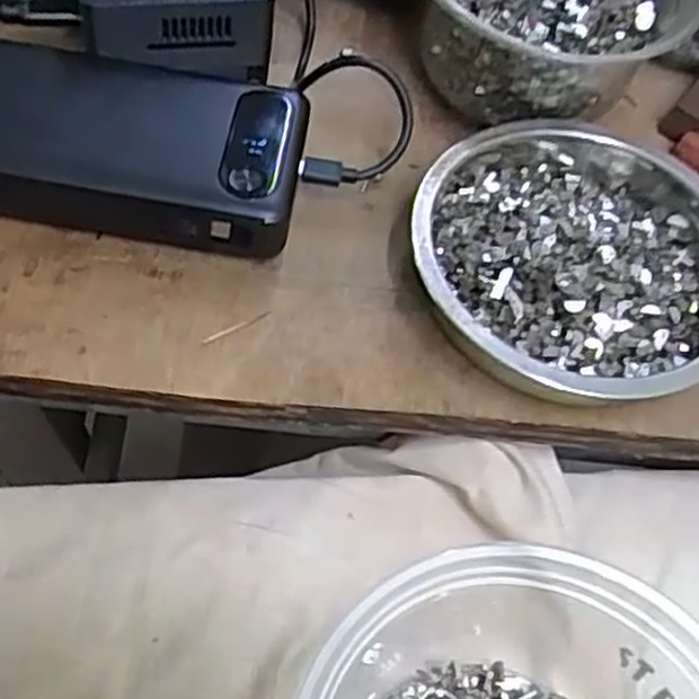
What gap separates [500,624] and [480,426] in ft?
0.228

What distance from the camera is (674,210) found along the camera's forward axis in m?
0.361

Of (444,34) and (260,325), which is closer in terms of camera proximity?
(260,325)

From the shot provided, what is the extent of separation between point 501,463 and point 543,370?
1.80 inches

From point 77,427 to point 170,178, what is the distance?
0.122 m

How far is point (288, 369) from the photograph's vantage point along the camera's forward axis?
302mm

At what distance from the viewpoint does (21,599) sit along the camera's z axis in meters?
0.268

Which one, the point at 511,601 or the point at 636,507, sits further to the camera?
the point at 636,507

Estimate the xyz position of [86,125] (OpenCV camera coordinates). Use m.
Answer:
(-0.101, -0.085, 0.322)

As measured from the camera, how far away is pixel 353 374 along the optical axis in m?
0.301

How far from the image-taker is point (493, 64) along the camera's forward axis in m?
0.341

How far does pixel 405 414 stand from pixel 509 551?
6.8 cm

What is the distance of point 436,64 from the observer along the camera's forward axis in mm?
367

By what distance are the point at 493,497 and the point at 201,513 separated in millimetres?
107

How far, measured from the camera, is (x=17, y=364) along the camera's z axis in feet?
0.942

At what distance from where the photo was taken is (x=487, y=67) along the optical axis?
13.52 inches

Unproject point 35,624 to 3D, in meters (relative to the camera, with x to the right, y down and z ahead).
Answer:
(-0.103, 0.090, 0.263)

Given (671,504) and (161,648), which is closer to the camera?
(161,648)

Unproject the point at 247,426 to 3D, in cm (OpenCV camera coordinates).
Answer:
(-4.4, 3.3, 35.8)

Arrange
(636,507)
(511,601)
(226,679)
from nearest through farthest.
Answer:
(226,679) → (511,601) → (636,507)

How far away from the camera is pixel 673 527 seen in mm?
329

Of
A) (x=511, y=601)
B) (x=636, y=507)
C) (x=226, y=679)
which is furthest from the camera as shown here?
(x=636, y=507)

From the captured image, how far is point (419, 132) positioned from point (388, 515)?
16.8cm
